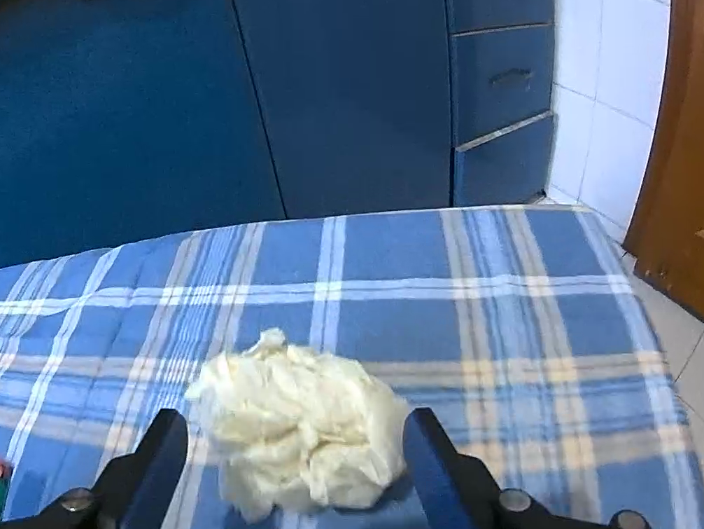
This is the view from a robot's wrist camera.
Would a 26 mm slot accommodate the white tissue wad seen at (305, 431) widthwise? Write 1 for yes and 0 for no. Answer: 0
